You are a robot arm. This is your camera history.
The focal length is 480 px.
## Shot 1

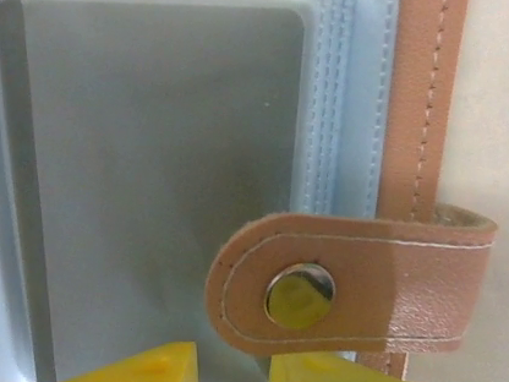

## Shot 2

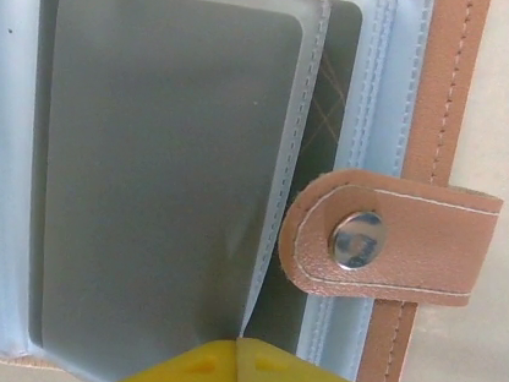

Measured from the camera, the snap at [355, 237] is 7.6 cm away.
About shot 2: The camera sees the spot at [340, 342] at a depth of 10.7 cm.
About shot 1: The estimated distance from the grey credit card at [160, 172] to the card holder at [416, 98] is 4.5 cm.
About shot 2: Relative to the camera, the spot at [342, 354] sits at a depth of 10.8 cm.
